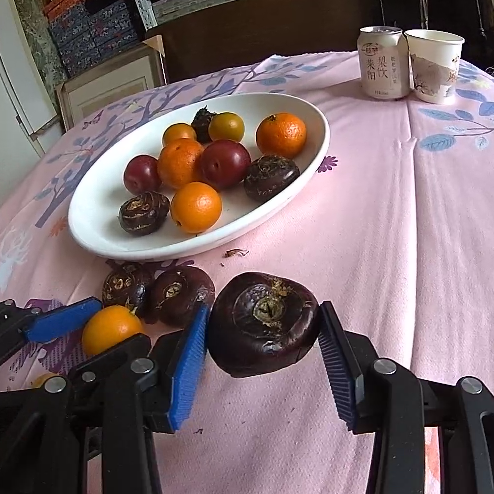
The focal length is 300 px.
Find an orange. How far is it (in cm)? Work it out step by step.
Pixel: (195, 207)
Edge pixels: (175, 222), (217, 192)
Size in the image = sqrt((217 - 175)**2 + (222 - 192)**2) = 52 px
Real size ~ 3.6 cm
Distance from the camera = focal length * real size / size in the image = 300 * 3.6 / 52 = 20.8 cm
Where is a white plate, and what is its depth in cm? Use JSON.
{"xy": [97, 198], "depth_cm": 27.7}
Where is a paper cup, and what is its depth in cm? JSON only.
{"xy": [435, 52], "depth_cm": 24.8}
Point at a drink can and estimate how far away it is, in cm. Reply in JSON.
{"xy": [384, 56], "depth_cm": 28.7}
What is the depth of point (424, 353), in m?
0.129
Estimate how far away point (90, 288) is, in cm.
21.7
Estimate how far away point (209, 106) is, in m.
0.353
